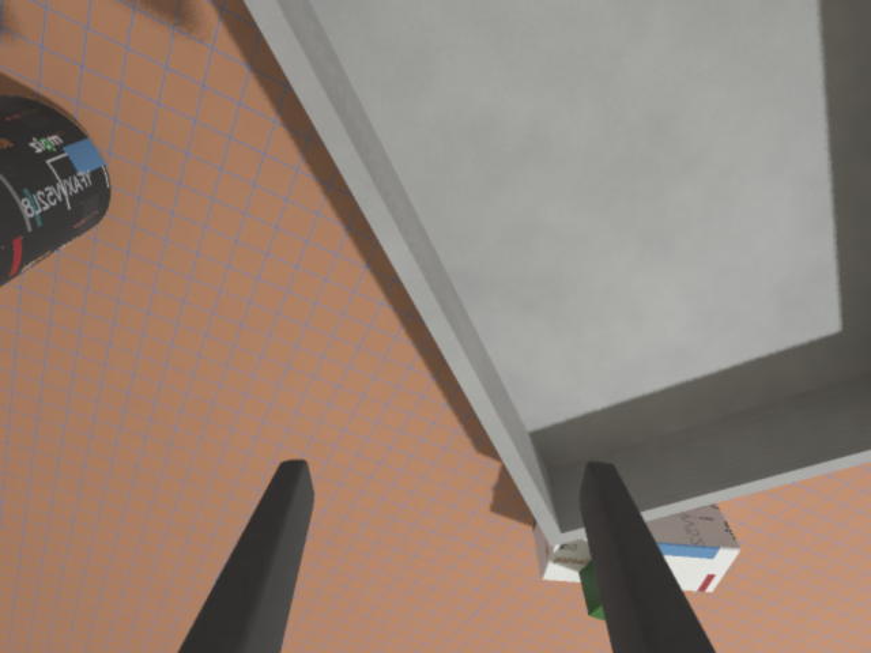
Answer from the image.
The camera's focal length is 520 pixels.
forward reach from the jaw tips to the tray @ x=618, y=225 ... 12.9cm
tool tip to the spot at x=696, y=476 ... 18.8cm
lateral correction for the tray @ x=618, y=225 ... right: 7.0cm
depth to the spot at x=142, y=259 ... 22.4cm
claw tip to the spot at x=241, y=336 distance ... 17.0cm
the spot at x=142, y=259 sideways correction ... left: 13.1cm
